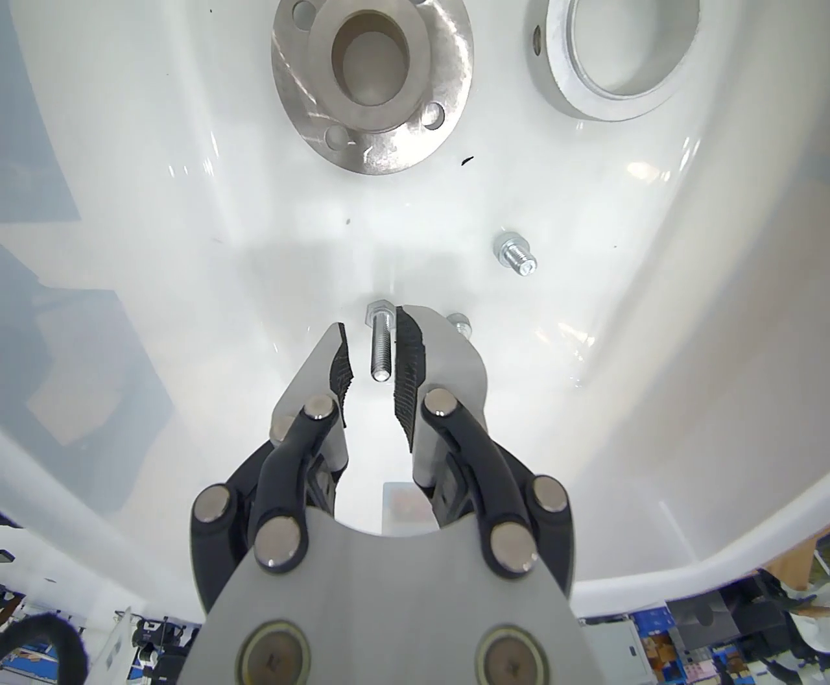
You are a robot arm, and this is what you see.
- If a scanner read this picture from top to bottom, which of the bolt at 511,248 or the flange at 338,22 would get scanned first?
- the flange
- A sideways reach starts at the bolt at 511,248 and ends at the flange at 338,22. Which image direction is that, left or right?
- left
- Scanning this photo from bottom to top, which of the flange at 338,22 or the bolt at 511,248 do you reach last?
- the flange
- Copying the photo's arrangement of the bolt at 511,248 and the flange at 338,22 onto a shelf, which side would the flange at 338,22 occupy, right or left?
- left
